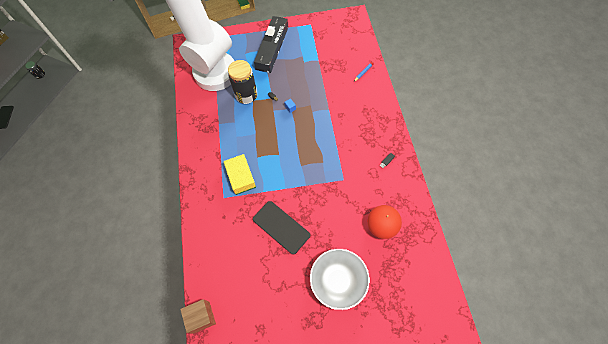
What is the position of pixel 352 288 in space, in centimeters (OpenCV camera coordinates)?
(11.3, 27.2, 88.3)

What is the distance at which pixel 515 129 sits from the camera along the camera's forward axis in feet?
6.994

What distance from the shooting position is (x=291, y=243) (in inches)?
36.57

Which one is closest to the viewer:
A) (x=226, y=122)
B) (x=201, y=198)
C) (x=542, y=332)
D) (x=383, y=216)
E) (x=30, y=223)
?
(x=383, y=216)

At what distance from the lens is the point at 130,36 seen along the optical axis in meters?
2.510

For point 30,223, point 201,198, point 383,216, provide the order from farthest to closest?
point 30,223
point 201,198
point 383,216

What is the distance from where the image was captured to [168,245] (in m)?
1.912

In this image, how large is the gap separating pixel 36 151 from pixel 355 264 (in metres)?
2.114

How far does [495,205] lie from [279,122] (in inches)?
55.25

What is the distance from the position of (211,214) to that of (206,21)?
0.495 metres

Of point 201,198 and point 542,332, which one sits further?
point 542,332

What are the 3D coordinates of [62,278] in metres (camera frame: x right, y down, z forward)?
(-1.191, 0.524, 1.859)

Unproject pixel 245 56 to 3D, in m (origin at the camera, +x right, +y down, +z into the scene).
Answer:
(-0.184, -0.362, 1.188)

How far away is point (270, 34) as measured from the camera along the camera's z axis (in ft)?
3.850

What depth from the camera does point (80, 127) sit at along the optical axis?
222.1cm

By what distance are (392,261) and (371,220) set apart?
116 mm

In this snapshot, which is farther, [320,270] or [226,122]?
[226,122]

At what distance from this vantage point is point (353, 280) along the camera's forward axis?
891 mm

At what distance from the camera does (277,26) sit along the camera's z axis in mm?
1186

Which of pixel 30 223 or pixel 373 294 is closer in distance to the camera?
pixel 373 294

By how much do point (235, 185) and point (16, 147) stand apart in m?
1.928

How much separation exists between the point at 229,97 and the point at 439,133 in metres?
1.410

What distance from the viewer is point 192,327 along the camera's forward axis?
813mm
